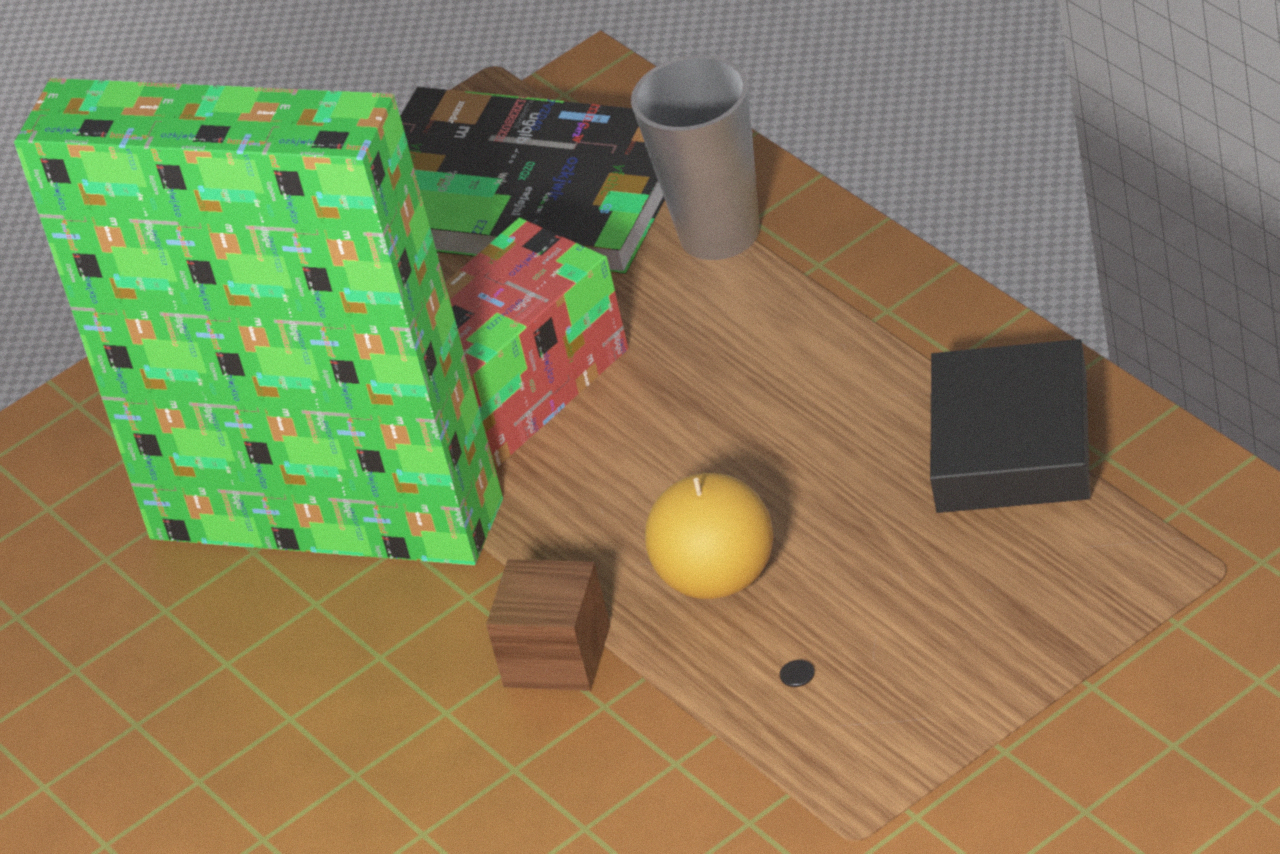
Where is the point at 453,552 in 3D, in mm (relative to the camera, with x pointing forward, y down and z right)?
(2522, 68, -101)

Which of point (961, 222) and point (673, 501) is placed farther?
point (961, 222)

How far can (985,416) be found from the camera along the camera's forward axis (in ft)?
8.205

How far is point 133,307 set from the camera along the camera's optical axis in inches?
96.69

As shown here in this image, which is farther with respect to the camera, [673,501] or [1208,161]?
[1208,161]

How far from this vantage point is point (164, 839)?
7.933ft

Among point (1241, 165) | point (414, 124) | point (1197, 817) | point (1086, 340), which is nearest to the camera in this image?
point (1197, 817)

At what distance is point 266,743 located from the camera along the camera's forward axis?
2456 millimetres

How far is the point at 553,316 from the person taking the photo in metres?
2.568

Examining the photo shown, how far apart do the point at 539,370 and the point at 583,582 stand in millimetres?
184

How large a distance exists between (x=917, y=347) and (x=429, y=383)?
30.6cm

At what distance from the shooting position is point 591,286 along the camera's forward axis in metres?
2.584

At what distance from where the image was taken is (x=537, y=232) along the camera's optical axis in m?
2.609

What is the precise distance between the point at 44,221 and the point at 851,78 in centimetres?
185.6

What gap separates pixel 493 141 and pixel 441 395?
33.8 cm

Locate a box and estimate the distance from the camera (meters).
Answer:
[1009,426], 2.492 meters

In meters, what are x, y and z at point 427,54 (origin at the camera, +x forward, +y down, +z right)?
(4.340, -0.346, -0.197)

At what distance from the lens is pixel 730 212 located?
265.1 cm
